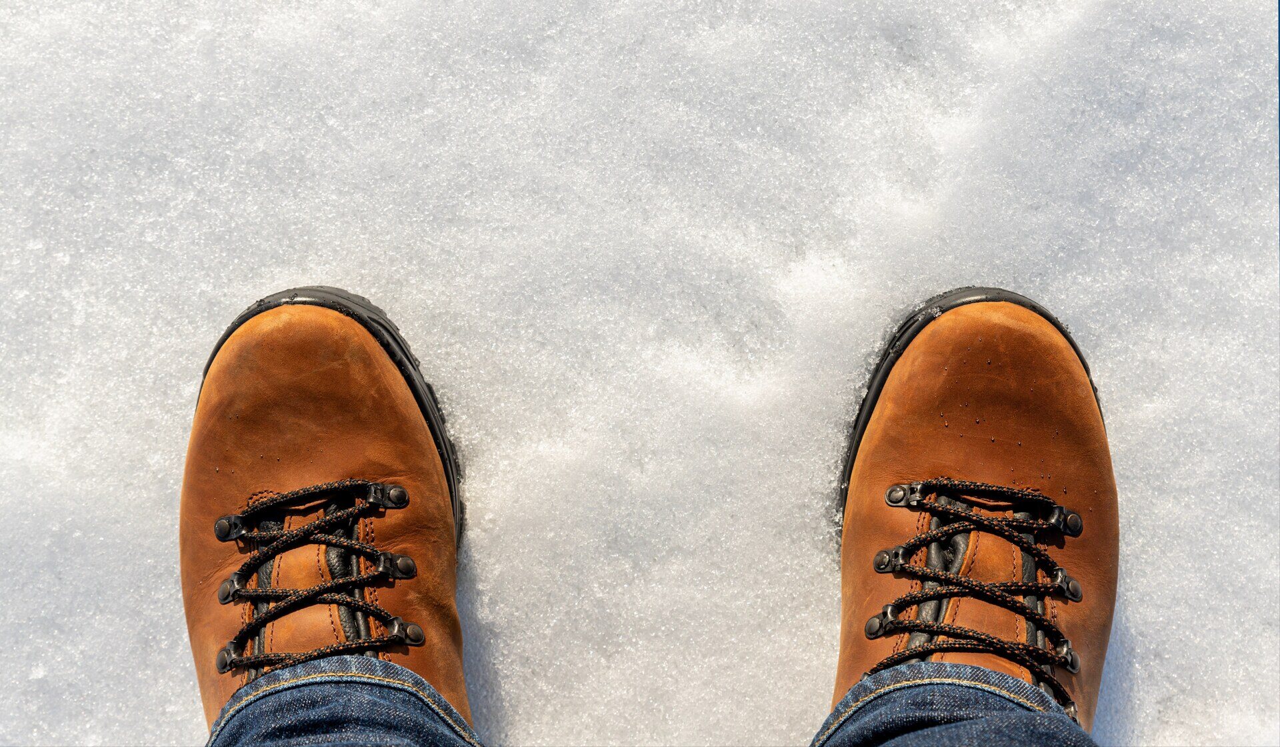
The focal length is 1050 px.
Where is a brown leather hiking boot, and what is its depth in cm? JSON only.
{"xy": [981, 503], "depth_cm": 40.5}
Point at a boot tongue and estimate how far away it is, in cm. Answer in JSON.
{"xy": [985, 569], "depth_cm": 39.4}
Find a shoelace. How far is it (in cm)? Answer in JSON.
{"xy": [982, 588], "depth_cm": 38.6}
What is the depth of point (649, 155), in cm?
43.4
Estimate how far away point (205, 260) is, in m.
0.433
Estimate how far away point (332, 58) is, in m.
0.435
